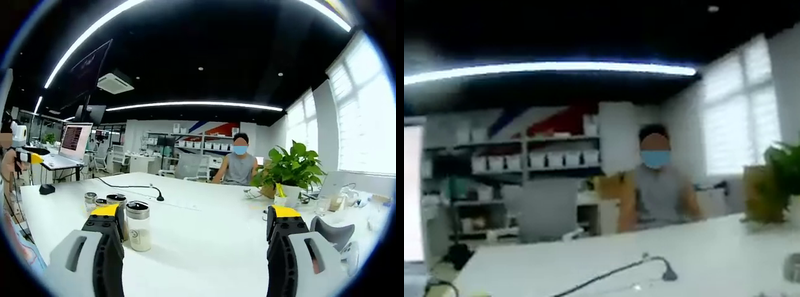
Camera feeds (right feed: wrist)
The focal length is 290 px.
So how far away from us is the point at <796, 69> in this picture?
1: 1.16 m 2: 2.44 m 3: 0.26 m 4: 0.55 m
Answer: 2: 2.44 m
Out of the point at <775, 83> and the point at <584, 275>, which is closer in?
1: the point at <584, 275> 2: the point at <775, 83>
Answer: 1: the point at <584, 275>
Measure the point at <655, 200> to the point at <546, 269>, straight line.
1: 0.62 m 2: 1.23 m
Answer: 2: 1.23 m
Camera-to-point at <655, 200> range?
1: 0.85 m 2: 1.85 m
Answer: 2: 1.85 m
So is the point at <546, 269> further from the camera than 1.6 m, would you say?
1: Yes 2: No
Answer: 2: No
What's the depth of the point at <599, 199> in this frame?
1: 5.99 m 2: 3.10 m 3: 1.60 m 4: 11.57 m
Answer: 2: 3.10 m
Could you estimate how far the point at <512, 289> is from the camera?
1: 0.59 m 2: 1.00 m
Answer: 1: 0.59 m
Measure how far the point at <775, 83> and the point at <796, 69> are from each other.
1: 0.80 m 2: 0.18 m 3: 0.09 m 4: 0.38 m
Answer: 4: 0.38 m
